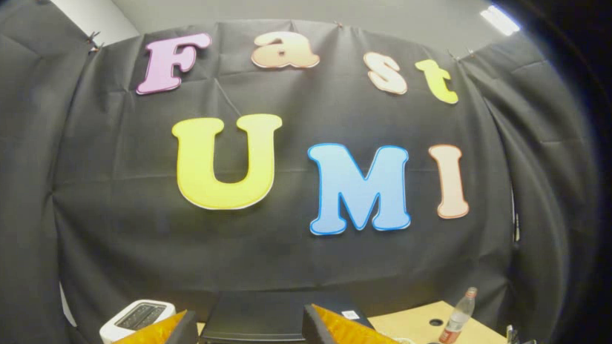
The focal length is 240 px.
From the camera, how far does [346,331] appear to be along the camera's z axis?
0.100 metres

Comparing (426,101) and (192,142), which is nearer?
(192,142)

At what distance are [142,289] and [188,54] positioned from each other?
3.286ft

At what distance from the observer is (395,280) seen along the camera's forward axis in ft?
2.339

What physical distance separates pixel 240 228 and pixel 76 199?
24.67 inches

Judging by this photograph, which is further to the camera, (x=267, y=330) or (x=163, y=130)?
(x=163, y=130)

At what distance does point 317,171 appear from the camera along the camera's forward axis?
2.411 ft

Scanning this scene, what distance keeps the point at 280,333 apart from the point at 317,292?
8.88 inches

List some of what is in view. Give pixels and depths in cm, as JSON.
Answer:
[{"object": "white toaster", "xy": [136, 318], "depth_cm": 33.4}]

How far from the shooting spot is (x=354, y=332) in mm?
98

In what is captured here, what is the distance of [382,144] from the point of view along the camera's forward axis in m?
0.799

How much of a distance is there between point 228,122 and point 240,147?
0.102m

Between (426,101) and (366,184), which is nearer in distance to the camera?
(366,184)

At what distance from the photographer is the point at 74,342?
1.070 feet

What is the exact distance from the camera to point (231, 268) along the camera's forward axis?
0.626 m

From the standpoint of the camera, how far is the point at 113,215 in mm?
568

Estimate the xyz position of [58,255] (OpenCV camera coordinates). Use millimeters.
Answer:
(-852, 304, 432)

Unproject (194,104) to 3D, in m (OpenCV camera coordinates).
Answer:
(-0.349, -0.266, 0.697)
